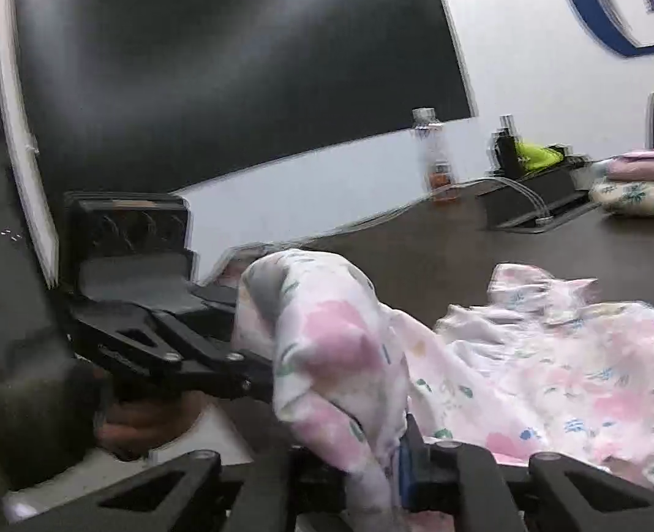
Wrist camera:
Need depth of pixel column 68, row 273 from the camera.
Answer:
0.24 metres
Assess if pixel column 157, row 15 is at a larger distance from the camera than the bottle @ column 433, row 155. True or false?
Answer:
true
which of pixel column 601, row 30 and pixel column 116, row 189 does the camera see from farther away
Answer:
pixel column 601, row 30
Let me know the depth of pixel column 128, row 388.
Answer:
0.26 metres
